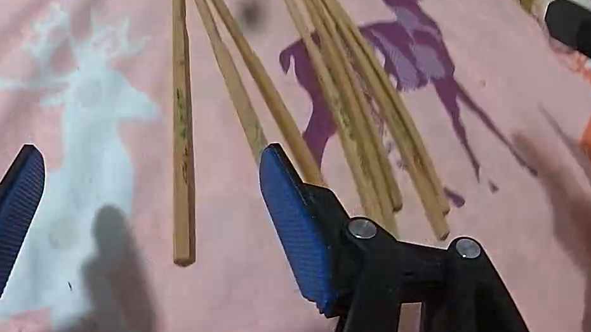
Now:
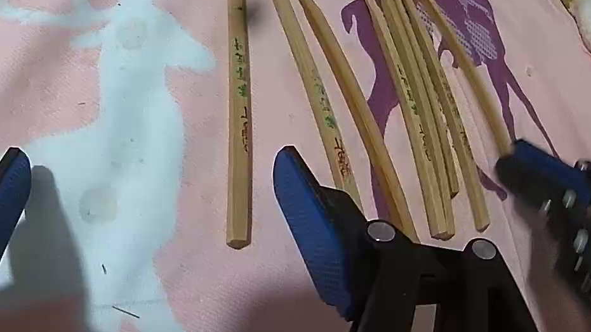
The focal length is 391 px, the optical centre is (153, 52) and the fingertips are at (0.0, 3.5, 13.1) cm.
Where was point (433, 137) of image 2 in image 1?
[371, 159]
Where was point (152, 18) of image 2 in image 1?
[105, 78]
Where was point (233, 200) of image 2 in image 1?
[178, 225]
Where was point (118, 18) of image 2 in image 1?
[77, 80]
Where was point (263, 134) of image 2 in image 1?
[203, 169]
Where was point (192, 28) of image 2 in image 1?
[140, 84]
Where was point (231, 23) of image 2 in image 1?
[174, 76]
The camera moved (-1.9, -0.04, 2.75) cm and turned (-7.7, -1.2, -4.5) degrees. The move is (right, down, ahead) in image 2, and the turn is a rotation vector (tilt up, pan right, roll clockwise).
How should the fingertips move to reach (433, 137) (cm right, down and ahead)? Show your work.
Match in image 1: (371, 159)
Lens distortion: too large to triangulate
Depth by eye ≈ 13.6 cm
Right of the camera ≈ 12.2 cm
Down from the camera ≈ 3.7 cm
Offset = (right, down, depth) - fingertips = (12.2, 3.7, 13.6) - (0.0, 3.5, 13.1) = (12.2, 0.2, 0.5) cm
Between the fingers? no
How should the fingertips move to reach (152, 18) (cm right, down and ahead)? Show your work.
Match in image 1: (105, 78)
Lens distortion: small
Corrected for the turn = (105, 78) rotated by (7.7, 1.2, 4.5) degrees = (113, 22)
Disparity in x = 113 - 152 = -39 px
Pixels from centre = 113 - 153 = -40 px
Depth = (focal length × move right - pixels from centre × move ahead) / disparity = (391 × (-1.9) - (-40) × 2.75) / (-39) = (-742.9 - (-110)) / (-39) = -632.9 / (-39) = 16.2 cm
Right of the camera = (x - centre x) × depth / focal length = (152 - 153) × 16.2 / 391 = 0.0 cm
Down from the camera = (y - centre y) × depth / focal length = (18 - 52) × 16.2 / 391 = -1.4 cm
Offset = (right, down, depth) - fingertips = (0.0, -1.4, 16.2) - (0.0, 3.5, 13.1) = (0.0, -4.9, 3.1) cm
Between the fingers? no
